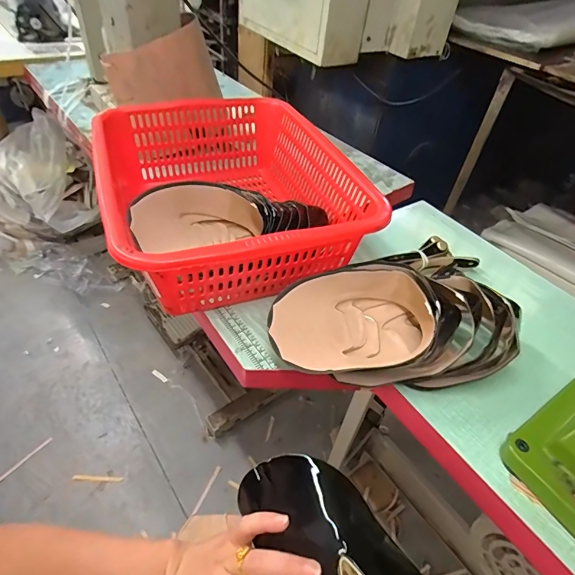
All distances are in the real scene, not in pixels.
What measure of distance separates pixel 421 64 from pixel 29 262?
1499 mm

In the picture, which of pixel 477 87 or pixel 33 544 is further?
pixel 477 87

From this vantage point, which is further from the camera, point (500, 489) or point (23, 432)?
point (23, 432)

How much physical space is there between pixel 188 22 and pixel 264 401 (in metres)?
0.94

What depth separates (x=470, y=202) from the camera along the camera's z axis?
2104mm

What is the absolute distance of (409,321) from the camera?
517 millimetres

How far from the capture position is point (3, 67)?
102.7cm

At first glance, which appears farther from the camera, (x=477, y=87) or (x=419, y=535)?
(x=477, y=87)

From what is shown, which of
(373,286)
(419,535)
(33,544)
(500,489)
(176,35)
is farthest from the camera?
(419,535)

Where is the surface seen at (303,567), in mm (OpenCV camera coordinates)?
(12, 206, 291)

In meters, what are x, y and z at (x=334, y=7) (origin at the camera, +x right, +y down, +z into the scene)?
(0.120, -0.717, 1.016)

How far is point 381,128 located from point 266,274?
1.01m

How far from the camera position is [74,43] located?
3.286 feet

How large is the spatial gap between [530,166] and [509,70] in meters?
1.08

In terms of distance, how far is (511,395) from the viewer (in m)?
0.47

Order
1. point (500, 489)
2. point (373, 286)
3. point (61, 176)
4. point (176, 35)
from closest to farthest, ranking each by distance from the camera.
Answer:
point (500, 489)
point (373, 286)
point (176, 35)
point (61, 176)

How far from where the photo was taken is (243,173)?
0.77 metres

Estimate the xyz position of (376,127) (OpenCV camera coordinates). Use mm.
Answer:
(292, -523, 1293)

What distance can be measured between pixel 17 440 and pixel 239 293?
942 mm

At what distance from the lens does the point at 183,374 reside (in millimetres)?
1256

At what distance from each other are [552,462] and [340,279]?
0.28 m

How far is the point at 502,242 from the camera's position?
1360mm

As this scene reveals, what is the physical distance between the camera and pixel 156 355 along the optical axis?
127.9cm
